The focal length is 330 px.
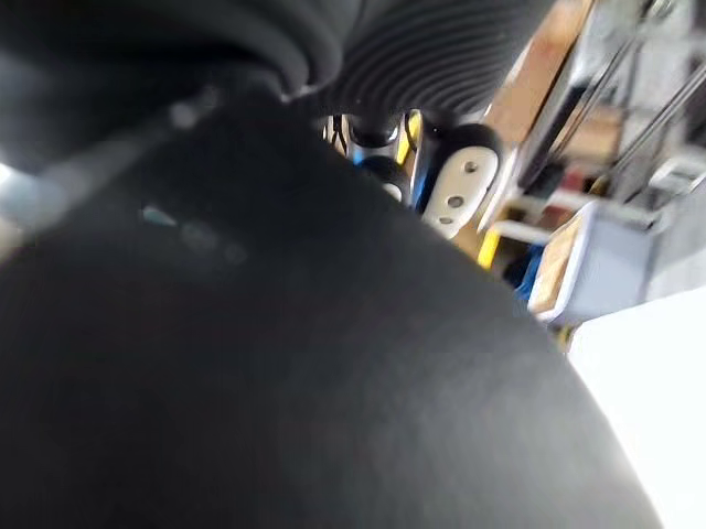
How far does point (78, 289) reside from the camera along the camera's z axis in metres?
0.041

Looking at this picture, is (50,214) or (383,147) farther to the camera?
(383,147)

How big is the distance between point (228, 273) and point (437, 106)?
0.187 feet

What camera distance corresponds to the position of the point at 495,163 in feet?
0.301

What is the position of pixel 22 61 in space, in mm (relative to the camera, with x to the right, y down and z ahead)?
(-36, -24, 37)

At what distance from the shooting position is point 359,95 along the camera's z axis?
0.067m

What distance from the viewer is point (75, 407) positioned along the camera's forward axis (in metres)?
0.035

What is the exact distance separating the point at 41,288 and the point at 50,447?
18 millimetres

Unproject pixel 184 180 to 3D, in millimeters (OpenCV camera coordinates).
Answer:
(-22, -13, 47)

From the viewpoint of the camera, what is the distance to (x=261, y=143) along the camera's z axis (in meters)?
0.052

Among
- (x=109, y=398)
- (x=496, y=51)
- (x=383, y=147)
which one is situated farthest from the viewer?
(x=383, y=147)

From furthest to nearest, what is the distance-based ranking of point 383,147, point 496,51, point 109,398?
point 383,147 > point 496,51 > point 109,398

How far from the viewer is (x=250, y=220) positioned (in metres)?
0.047

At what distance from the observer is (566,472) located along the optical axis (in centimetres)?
6.1

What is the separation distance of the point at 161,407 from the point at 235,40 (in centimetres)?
4.5

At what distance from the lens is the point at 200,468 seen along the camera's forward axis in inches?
1.36

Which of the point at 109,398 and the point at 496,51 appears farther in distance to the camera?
the point at 496,51

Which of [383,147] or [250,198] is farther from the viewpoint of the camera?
[383,147]

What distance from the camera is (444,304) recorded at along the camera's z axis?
0.048 m

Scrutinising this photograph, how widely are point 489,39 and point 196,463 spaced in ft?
0.251

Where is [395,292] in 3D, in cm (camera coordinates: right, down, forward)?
(0.8, 0.2, 4.8)

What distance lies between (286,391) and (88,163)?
0.040 meters

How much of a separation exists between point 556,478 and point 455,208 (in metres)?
0.076
